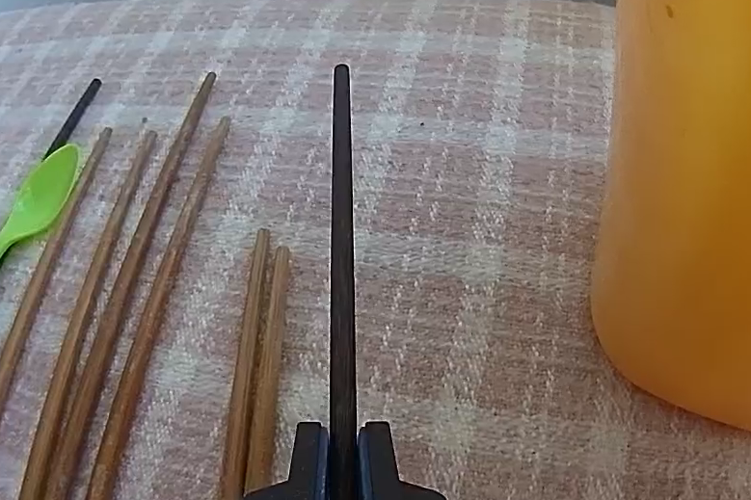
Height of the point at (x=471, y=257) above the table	0.0 centimeters.
